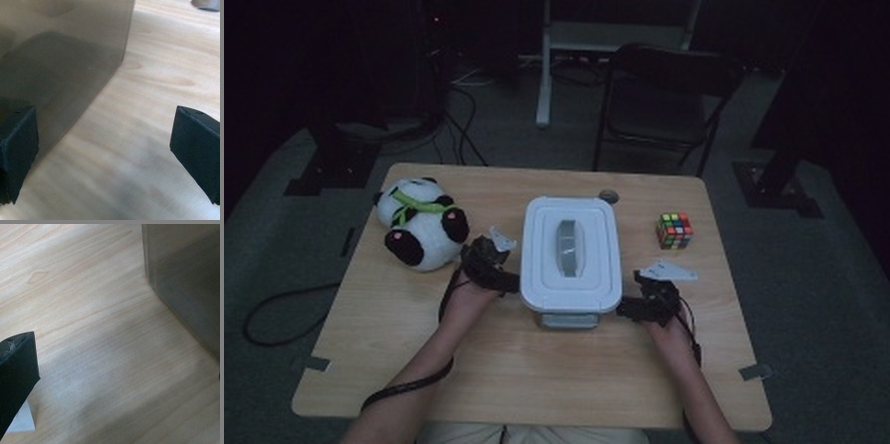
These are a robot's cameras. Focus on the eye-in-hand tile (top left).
Judging by eye, the point at 83,141 is 0.148 m from the camera.
When the point at 100,141 and the point at 200,51 are compared by camera distance, the farther is the point at 200,51.
The camera's distance to the point at 12,139 comes out to 0.065 m.
